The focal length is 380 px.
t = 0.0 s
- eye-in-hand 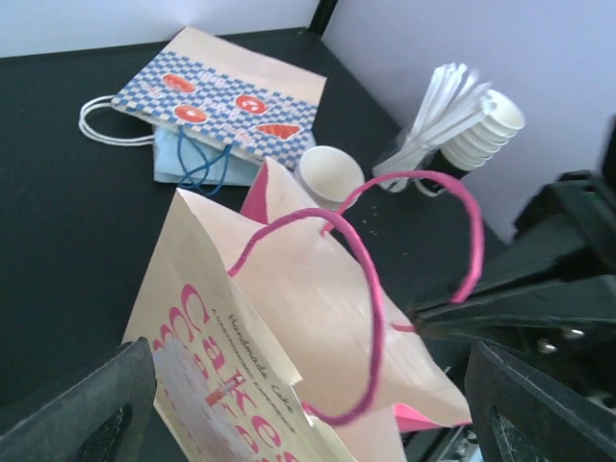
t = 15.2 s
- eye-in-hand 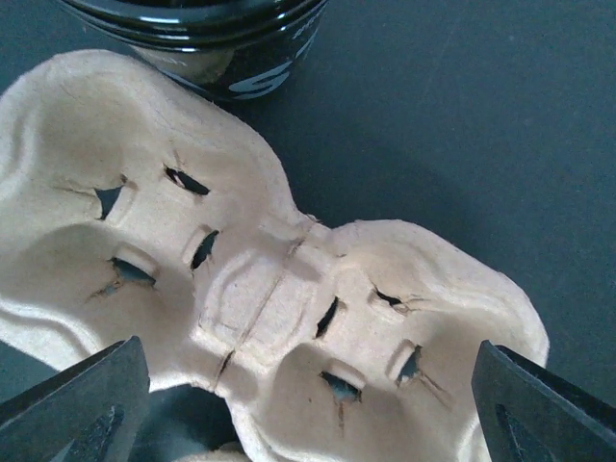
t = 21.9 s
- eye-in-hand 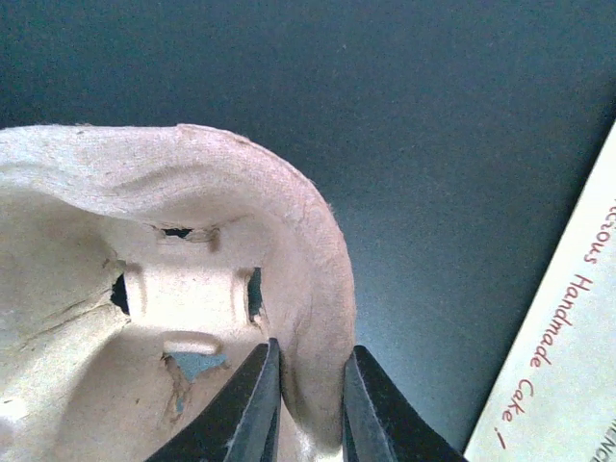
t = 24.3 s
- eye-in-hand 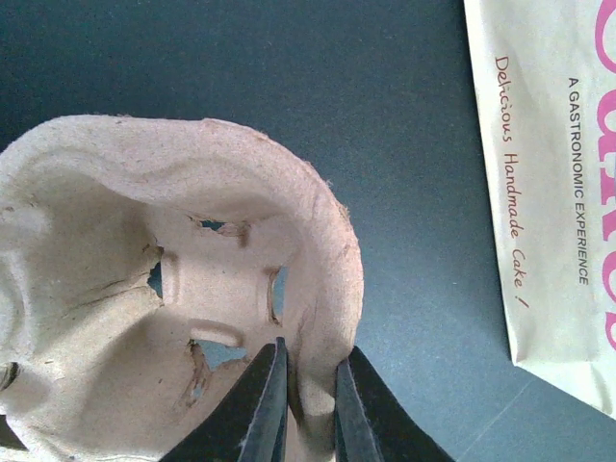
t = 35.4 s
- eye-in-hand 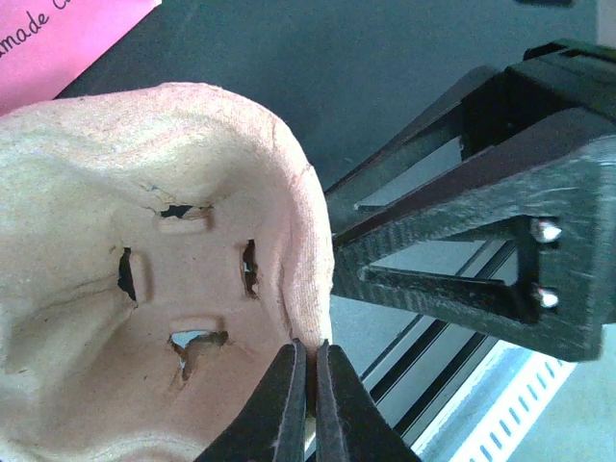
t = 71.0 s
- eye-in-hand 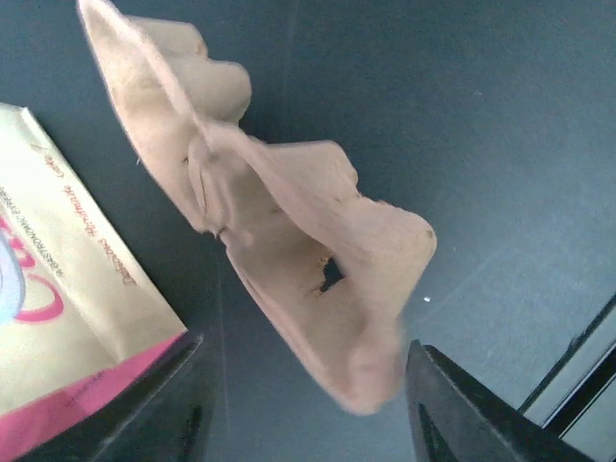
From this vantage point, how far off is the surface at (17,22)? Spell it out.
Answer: Twenty-nine centimetres.
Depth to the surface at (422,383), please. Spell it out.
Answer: Eight centimetres.
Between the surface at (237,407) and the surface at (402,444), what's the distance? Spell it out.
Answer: Ten centimetres.
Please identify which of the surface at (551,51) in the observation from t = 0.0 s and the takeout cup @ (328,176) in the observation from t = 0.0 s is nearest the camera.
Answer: The takeout cup @ (328,176) in the observation from t = 0.0 s.
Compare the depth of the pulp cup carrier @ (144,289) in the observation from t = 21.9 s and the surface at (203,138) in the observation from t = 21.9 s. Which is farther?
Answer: The pulp cup carrier @ (144,289) in the observation from t = 21.9 s.
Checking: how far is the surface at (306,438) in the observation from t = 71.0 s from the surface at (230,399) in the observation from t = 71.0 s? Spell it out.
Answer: Five centimetres.
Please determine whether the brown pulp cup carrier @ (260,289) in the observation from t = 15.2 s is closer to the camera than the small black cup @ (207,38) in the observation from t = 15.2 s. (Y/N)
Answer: N.
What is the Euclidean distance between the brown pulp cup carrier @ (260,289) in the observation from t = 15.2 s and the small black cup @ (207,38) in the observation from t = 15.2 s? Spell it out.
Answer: Eight centimetres.
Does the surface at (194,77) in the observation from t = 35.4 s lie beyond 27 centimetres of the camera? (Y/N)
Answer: N.
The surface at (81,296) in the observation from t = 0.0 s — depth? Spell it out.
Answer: Forty-one centimetres.
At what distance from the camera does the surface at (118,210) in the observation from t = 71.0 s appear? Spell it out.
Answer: Twenty-six centimetres.
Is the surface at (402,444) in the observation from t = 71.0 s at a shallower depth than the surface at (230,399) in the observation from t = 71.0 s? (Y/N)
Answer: Y.
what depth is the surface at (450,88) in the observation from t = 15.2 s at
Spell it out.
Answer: Eighteen centimetres.
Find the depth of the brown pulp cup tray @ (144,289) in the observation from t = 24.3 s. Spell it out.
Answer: Fourteen centimetres.
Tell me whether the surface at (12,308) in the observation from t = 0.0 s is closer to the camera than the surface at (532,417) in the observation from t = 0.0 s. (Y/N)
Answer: N.
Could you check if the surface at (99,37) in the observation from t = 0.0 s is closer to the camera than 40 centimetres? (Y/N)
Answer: N.
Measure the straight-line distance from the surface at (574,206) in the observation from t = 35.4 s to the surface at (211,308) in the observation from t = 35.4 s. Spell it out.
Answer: Eleven centimetres.
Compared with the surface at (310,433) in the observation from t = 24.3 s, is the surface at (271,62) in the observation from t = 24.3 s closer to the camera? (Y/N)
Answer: N.
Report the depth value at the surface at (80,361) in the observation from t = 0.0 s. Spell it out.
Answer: Thirty-eight centimetres.
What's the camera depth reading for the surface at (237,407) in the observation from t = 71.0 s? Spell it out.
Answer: Twenty-three centimetres.
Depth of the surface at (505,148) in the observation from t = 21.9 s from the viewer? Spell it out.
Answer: Fifteen centimetres.
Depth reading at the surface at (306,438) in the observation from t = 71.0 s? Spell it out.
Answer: Twenty-two centimetres.
